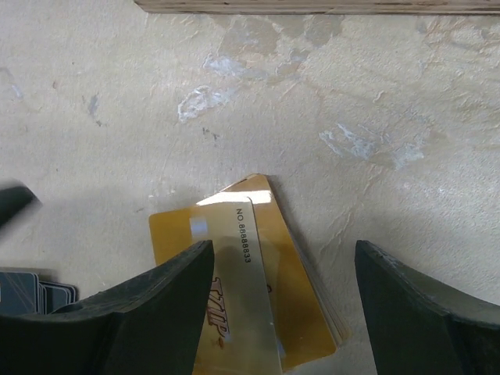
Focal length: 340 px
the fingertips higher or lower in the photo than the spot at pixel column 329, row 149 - lower
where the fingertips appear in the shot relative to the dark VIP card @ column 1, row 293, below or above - above
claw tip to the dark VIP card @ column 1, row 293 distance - 6.4 inches
